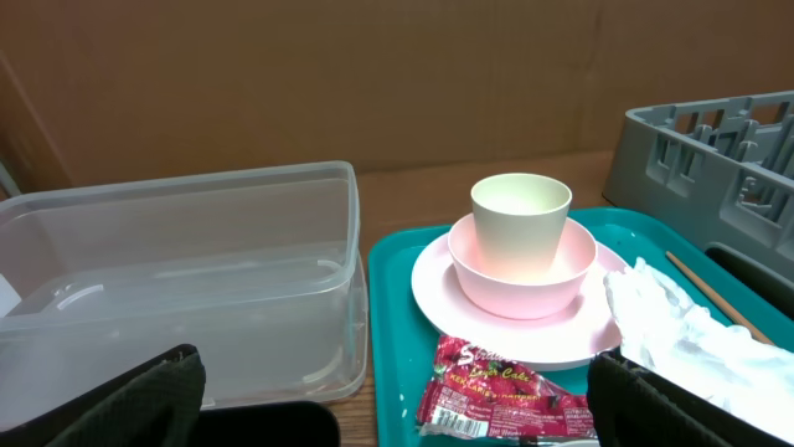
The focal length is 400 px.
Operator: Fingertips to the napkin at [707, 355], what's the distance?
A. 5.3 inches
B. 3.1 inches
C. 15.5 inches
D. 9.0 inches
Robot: D
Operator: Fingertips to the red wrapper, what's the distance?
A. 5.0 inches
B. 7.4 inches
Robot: B
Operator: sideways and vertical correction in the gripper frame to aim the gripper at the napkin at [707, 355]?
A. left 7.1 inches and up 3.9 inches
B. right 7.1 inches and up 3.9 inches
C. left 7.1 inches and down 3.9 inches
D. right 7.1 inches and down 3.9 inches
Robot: D
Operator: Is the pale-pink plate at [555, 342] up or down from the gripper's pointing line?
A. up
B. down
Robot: B
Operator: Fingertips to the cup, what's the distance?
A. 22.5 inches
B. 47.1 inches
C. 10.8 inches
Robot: C
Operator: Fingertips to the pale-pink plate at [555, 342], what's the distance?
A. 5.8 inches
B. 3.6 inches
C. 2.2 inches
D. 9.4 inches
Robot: D
